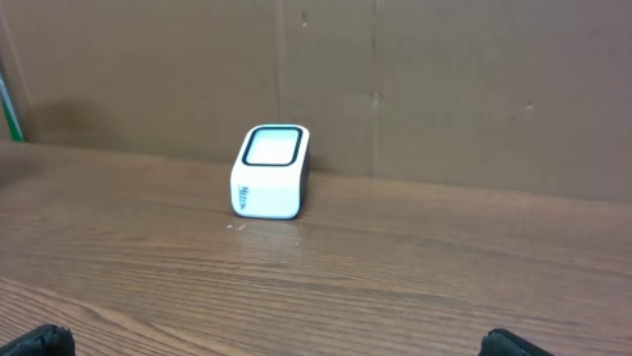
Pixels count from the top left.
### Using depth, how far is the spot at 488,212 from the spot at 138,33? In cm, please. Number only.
61.9

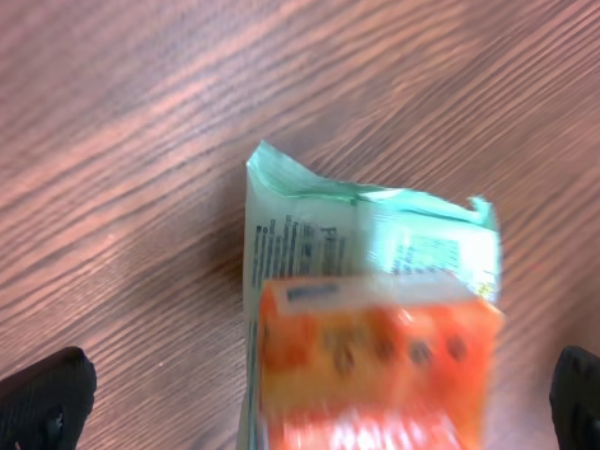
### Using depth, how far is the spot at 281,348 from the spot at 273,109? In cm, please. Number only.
14.9

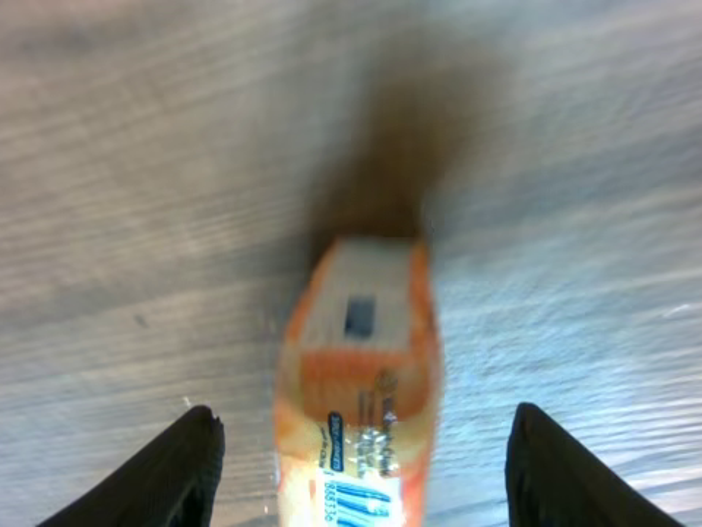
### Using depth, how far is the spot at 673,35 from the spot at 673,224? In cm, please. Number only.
4.0

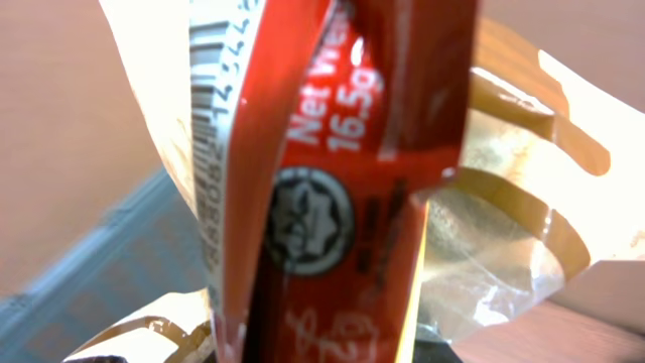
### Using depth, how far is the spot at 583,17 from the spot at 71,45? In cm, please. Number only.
64.3

